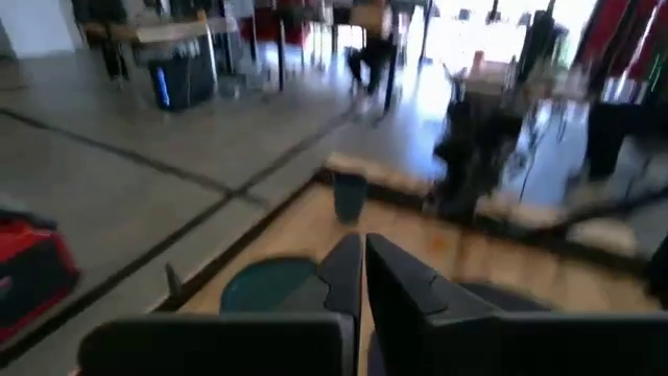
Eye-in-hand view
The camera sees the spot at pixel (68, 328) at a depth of 1.36 m.
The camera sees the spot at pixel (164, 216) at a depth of 1.90 m.
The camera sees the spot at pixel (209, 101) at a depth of 3.24 m.
